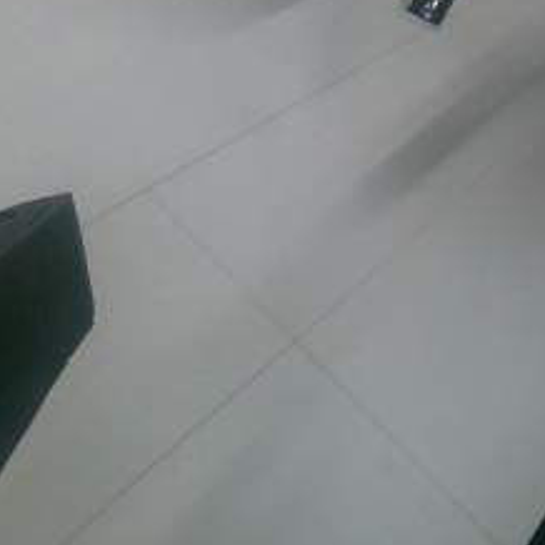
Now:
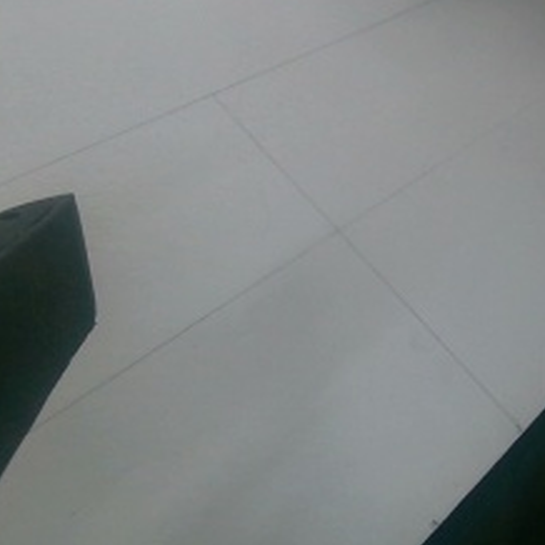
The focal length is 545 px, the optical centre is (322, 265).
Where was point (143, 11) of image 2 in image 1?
[66, 97]
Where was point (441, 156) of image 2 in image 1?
[403, 236]
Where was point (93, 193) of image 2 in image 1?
hidden
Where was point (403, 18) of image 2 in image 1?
[353, 79]
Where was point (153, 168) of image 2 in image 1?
hidden
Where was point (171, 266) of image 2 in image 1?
[106, 408]
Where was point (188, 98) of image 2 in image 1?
[120, 197]
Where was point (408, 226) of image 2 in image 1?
[372, 325]
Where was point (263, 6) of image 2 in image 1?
[200, 79]
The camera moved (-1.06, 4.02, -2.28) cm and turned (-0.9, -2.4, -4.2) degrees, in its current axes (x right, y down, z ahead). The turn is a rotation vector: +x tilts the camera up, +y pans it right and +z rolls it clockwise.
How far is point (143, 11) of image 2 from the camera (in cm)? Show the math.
Same point in image 1: (66, 97)
Lens distortion: small
Without the rotation = (66, 97) rotated by (0.9, 2.4, 4.2) degrees = (105, 73)
Shift in y = 73 - 11 = 62 px
Pixels from centre = 73 - 265 = -192 px
Depth = (focal length · move down - pixels from centre · move ahead) / shift = (545 · 4.02 - (-192) · (-2.28)) / 62 = (2190.9 - 437.76) / 62 = 1753.14 / 62 = 28.3 cm
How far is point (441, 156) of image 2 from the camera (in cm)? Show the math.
Same point in image 1: (403, 236)
Lens distortion: small
Without the rotation = (403, 236) rotated by (0.9, 2.4, 4.2) degrees = (429, 234)
Shift in y = 234 - 156 = 78 px
Pixels from centre = 234 - 265 = -31 px
Depth = (focal length · move down - pixels from centre · move ahead) / shift = (545 · 4.02 - (-31) · (-2.28)) / 78 = (2190.9 - 70.68) / 78 = 2120.22 / 78 = 27.2 cm
